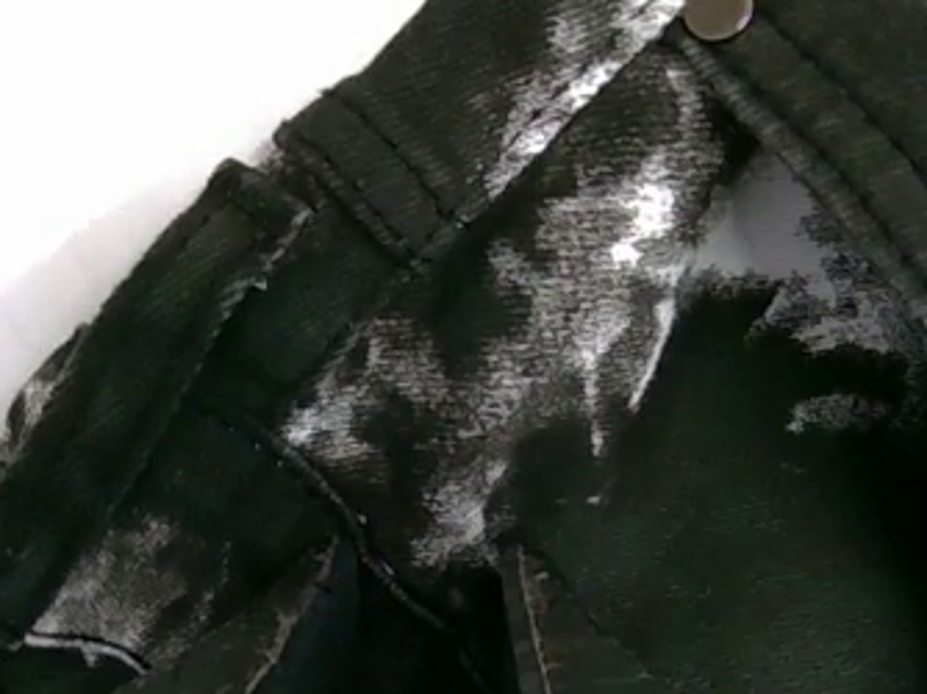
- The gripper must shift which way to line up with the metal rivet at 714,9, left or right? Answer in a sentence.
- The side of the gripper that the metal rivet at 714,9 is on is the right.
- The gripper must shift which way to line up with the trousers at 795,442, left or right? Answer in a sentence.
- The side of the gripper that the trousers at 795,442 is on is the right.
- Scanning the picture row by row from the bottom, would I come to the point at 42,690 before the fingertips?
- Yes.
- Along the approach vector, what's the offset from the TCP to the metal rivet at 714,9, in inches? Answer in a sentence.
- The metal rivet at 714,9 lies ahead of the gripper tips, along the gripper axis, by 1.4 inches.
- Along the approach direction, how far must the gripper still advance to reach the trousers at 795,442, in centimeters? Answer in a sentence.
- Measured along the approach axis, the fingertips are short of the trousers at 795,442 by 1.0 centimeters.
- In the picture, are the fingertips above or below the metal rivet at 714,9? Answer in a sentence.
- The fingertips appear below the metal rivet at 714,9 in the picture.
